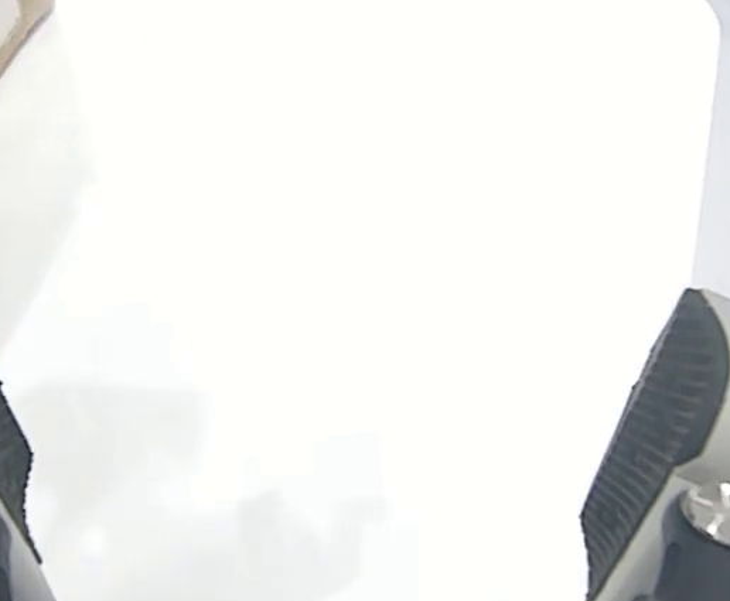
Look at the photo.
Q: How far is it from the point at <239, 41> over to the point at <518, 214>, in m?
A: Approximately 0.165 meters
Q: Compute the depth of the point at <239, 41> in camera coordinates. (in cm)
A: Approximately 33.7 centimeters
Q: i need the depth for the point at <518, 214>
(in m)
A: Approximately 0.339 meters
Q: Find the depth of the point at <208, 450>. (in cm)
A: Approximately 27.2 centimeters
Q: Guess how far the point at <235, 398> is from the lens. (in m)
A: Approximately 0.281 meters
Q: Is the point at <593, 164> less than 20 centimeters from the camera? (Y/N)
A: N
